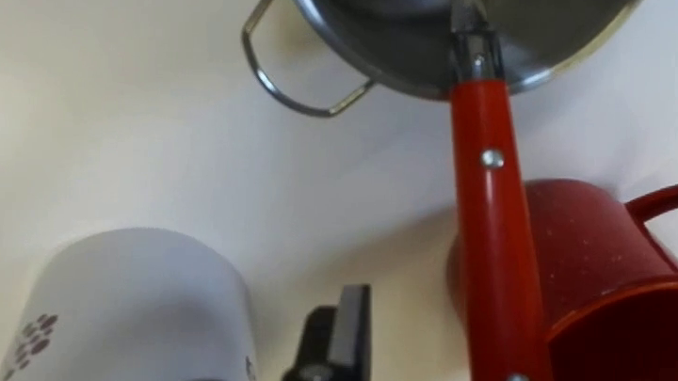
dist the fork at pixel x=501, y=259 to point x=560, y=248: 8.6 centimetres
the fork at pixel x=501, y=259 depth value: 13.9 centimetres
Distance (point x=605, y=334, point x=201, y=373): 16.3 centimetres
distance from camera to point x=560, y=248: 21.5 centimetres
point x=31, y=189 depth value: 24.2 centimetres
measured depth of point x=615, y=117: 25.4 centimetres
